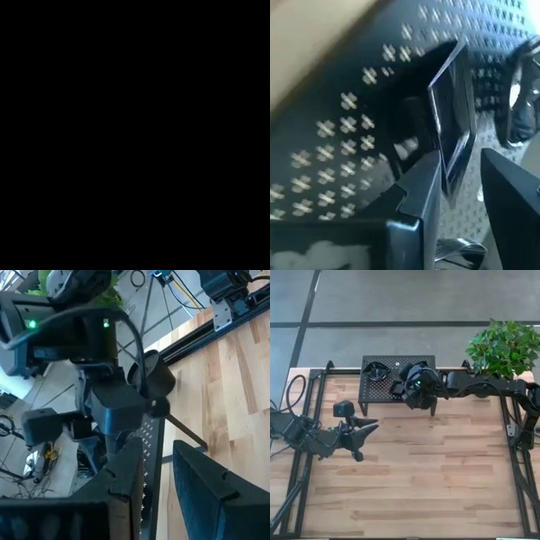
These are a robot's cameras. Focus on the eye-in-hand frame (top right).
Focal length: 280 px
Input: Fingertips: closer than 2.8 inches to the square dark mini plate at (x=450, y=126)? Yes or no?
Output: Yes.
